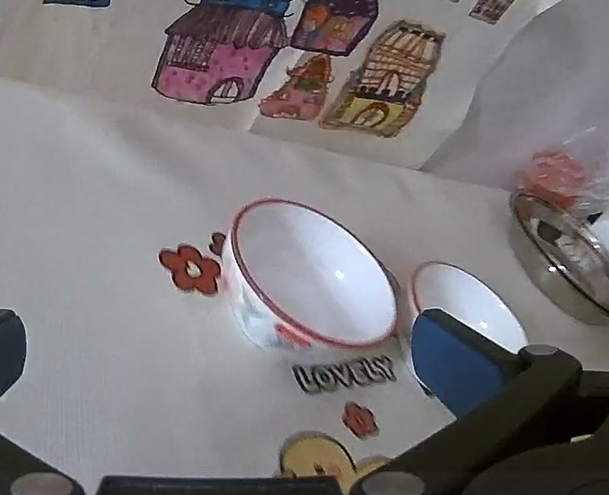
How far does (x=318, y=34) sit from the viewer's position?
38.5 cm

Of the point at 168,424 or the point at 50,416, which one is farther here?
the point at 168,424

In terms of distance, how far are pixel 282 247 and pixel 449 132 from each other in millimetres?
283

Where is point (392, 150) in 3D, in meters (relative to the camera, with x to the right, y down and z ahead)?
(0.076, -0.081, 0.507)

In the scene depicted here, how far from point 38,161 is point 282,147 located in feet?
0.644

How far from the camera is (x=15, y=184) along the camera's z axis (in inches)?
10.18

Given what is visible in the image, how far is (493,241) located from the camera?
52.3cm

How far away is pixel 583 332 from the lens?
1.606 ft

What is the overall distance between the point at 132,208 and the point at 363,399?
0.151 metres

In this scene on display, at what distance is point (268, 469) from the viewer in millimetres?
231

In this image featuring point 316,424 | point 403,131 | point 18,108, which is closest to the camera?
point 316,424

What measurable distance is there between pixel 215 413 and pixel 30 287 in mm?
91

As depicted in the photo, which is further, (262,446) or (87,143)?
(87,143)

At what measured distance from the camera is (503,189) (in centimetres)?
62.8

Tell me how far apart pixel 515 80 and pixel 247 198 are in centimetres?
31.4

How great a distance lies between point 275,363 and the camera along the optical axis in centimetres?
27.7

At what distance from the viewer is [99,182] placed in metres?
0.295

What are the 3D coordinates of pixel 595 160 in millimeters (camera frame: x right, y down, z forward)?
(301, -79, 561)

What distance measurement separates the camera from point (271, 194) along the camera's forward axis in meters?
0.379

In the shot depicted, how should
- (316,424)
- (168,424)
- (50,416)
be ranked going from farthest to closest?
(316,424), (168,424), (50,416)

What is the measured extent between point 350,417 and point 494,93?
367 millimetres

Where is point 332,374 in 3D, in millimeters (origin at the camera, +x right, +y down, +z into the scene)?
(15, 63, 294)

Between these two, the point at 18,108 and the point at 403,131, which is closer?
the point at 18,108
